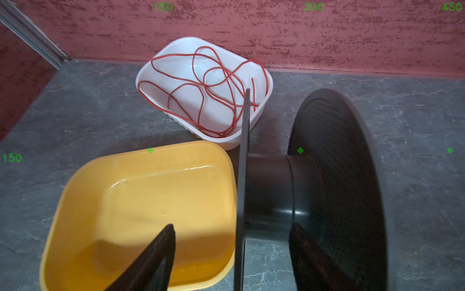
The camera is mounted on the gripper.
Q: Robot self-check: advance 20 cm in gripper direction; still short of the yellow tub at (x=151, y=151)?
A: No.
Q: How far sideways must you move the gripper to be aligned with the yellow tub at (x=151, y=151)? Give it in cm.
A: 12 left
